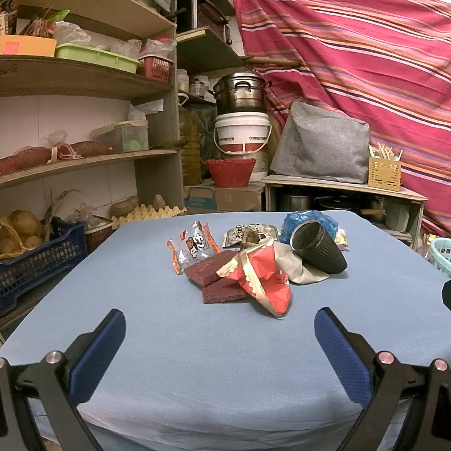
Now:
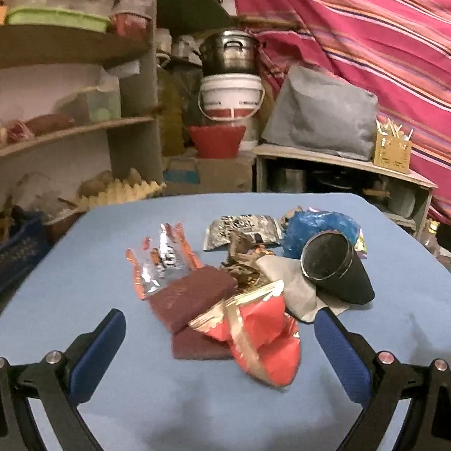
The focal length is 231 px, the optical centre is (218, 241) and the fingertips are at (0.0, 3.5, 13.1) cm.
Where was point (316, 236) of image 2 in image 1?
[300, 226]
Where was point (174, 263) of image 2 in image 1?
[204, 247]
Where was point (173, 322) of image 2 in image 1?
[204, 277]
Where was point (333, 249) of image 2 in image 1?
[312, 232]
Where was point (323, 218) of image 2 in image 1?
[306, 215]
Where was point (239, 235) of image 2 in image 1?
[248, 229]
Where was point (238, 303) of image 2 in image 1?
[247, 252]
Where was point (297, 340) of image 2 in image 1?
[288, 286]
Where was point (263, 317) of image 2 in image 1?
[262, 259]
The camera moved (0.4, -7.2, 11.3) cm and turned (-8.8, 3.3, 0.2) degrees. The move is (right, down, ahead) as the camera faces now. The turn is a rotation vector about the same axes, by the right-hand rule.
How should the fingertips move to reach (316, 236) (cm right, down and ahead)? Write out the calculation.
In image 1: (300, 226)
Lens distortion: small
Corrected for the turn = (300, 226) rotated by (8.8, -3.3, -0.2) degrees = (287, 190)
Parallax in y = 190 - 236 = -46 px
Pixels from centre = 190 - 241 = -51 px
Depth = (focal length * move down - pixels from centre * move ahead) / parallax = (231 * (-7.2) - (-51) * 11.3) / (-46) = (-1663.2 - (-576.3)) / (-46) = -1086.9 / (-46) = 23.6 cm
Right of the camera ~ 10.6 cm
Down from the camera ~ -0.5 cm
Offset = (right, down, depth) - fingertips = (10.6, -0.5, 23.6) - (0.0, 3.5, 13.1) = (10.6, -4.0, 10.5) cm
If I closed now, would that point be between the fingertips? no
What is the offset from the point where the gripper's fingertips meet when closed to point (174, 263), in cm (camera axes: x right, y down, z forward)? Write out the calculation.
In image 1: (204, 247)
Lens distortion: small
Corrected for the turn = (204, 247) rotated by (8.8, -3.3, -0.2) degrees = (190, 211)
Parallax in y = 211 - 263 = -52 px
Pixels from centre = 211 - 241 = -30 px
Depth = (focal length * move down - pixels from centre * move ahead) / parallax = (231 * (-7.2) - (-30) * 11.3) / (-52) = (-1663.2 - (-339)) / (-52) = -1324.2 / (-52) = 25.5 cm
Right of the camera = (x - centre x) * depth / focal length = (174 - 218) * 25.5 / 231 = -4.9 cm
Down from the camera = (y - centre y) * depth / focal length = (263 - 241) * 25.5 / 231 = 2.4 cm
Offset = (right, down, depth) - fingertips = (-4.9, 2.4, 25.5) - (0.0, 3.5, 13.1) = (-4.9, -1.1, 12.4) cm
If I closed now, would that point be between the fingertips? no
